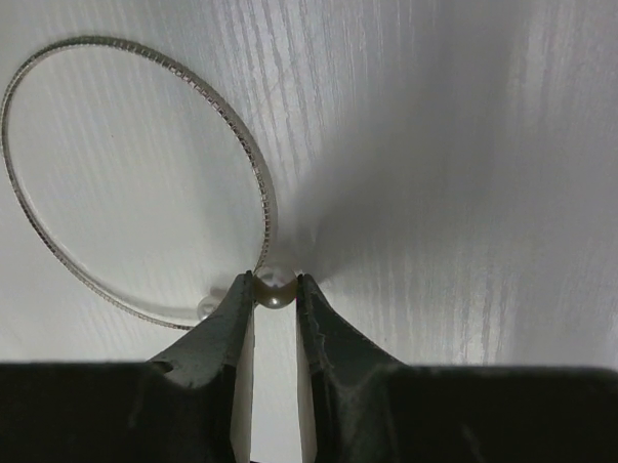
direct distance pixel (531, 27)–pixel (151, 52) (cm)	10
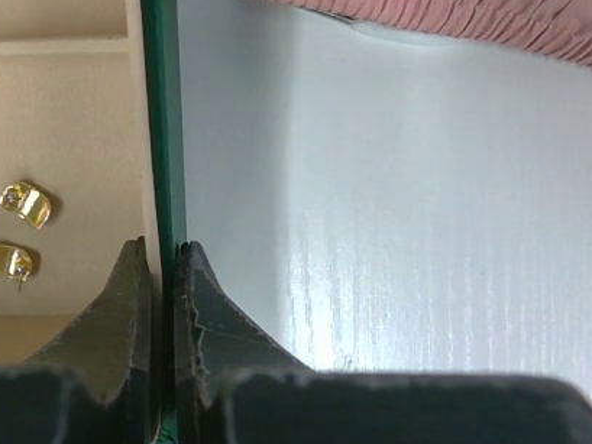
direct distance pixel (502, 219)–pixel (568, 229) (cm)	2
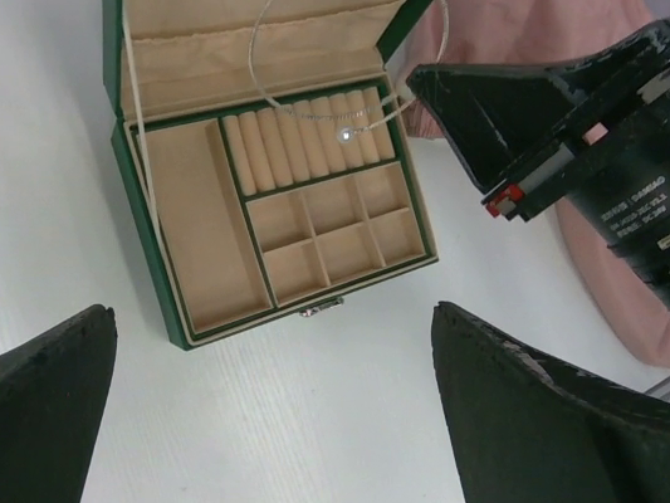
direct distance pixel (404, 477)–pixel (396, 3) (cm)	41
